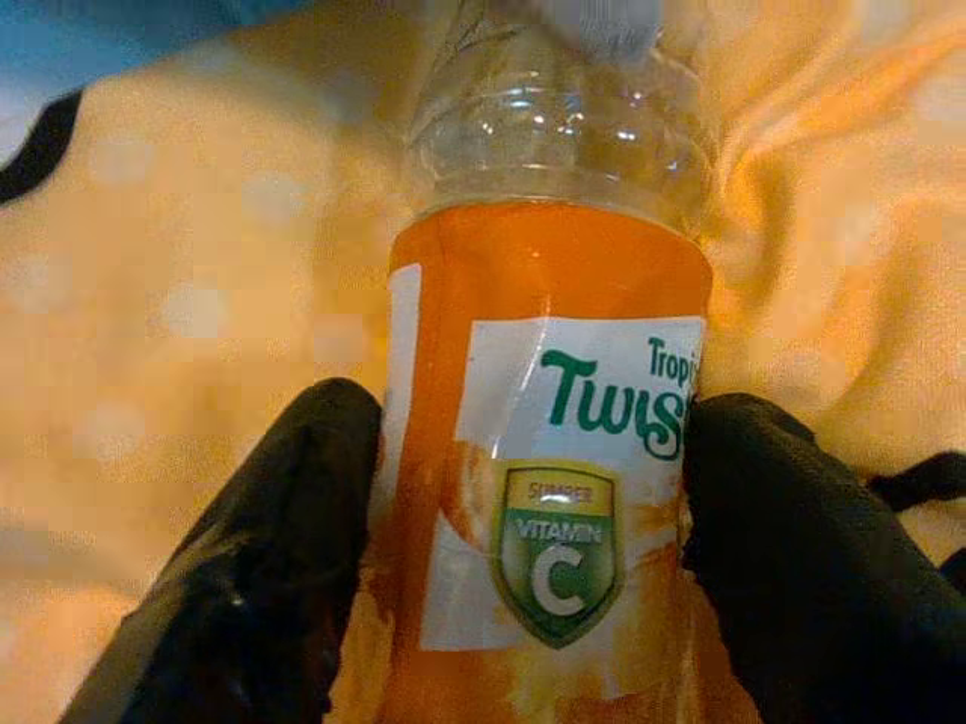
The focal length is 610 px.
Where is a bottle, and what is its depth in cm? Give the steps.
Position in the image: (551, 278)
Opposite edges: (390, 358), (694, 380)
Apparent span = √((694 - 390)² + (380 - 358)²) = 305 px
Physical span ≈ 4.3 cm
Depth = focal length × physical span / apparent span = 610 × 4.3 / 305 = 8.6 cm
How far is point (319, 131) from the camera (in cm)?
11.7
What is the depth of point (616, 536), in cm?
7.7
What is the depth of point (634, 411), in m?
0.080
